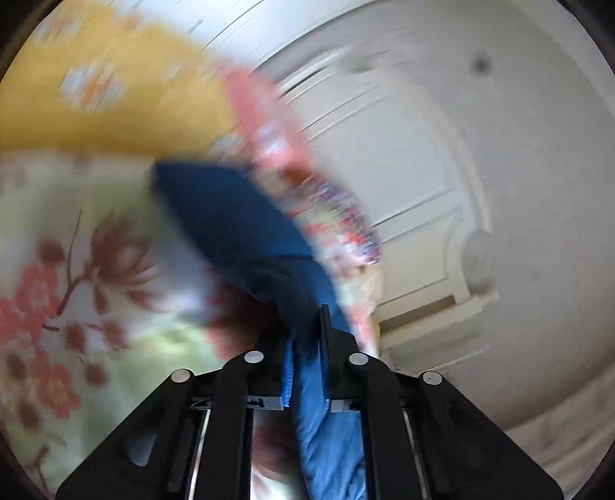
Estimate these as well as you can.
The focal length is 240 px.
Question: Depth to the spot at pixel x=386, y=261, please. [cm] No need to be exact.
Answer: I'd estimate 98 cm.

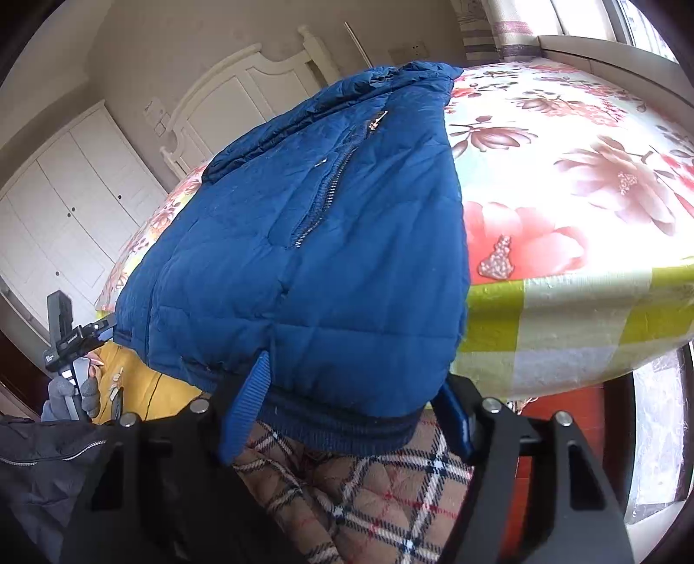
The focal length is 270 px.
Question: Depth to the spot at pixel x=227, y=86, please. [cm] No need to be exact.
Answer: I'd estimate 113 cm.

